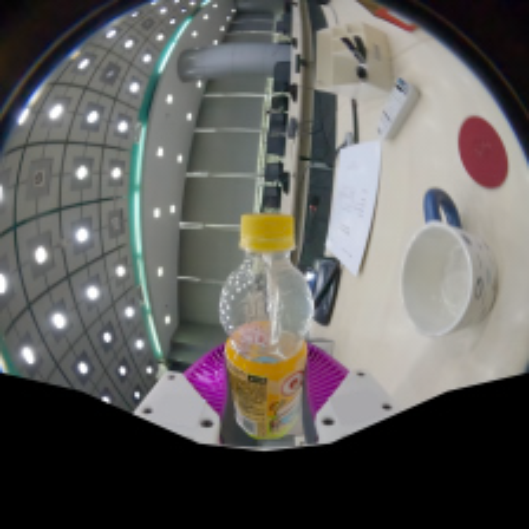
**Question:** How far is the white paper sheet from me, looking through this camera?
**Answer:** 42.1 cm

